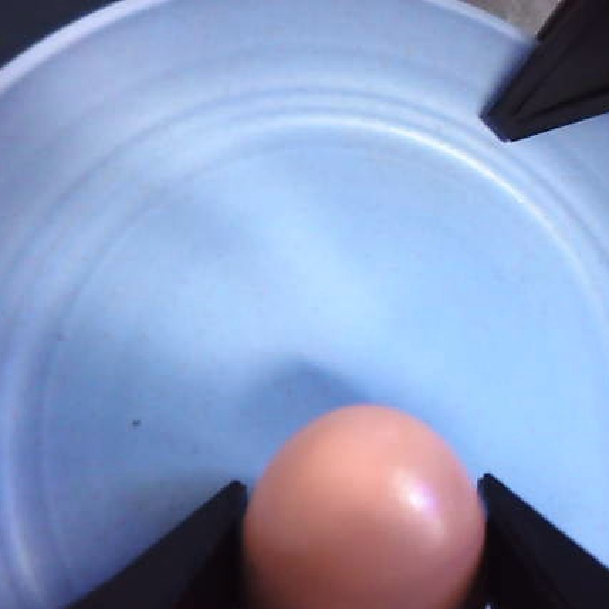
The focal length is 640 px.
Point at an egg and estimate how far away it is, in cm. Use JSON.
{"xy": [364, 521], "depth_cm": 10.3}
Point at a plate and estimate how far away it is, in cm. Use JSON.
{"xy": [213, 223], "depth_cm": 16.5}
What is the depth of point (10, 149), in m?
0.134
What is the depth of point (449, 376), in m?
0.175
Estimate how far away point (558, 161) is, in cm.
18.3
